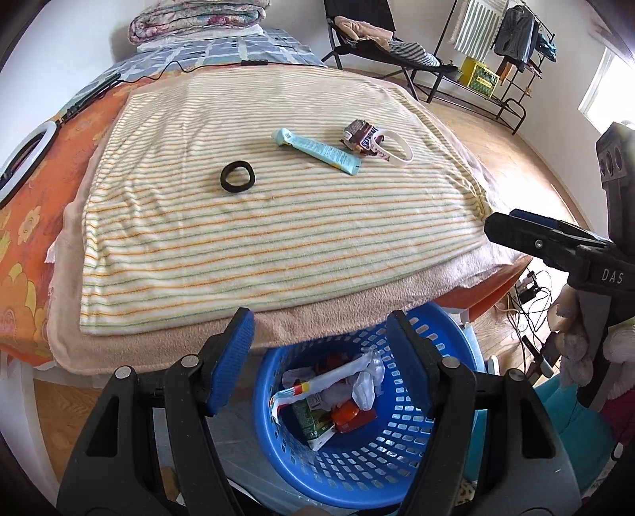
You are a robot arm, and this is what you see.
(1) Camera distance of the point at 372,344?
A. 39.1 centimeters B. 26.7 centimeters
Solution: A
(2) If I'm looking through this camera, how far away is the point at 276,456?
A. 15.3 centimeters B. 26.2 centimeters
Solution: A
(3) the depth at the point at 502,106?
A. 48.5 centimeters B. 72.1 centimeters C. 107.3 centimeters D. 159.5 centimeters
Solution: D
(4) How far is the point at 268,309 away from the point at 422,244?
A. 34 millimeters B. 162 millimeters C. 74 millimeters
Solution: B
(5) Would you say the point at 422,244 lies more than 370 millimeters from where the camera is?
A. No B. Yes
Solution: A
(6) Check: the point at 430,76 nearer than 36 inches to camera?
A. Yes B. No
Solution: B
